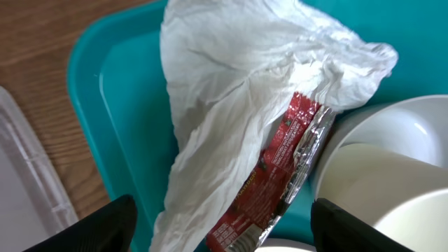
**The teal serving tray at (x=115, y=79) - right of the hand or not?**
No

**To aim the TCP right at the teal serving tray, is that up or down in the image? Reply in plain English.**
Head up to aim at the teal serving tray.

**Tell me the along-axis distance from the gripper's tips to the teal serving tray. Answer in inches. Reply in plain English.**
3.8 inches forward.

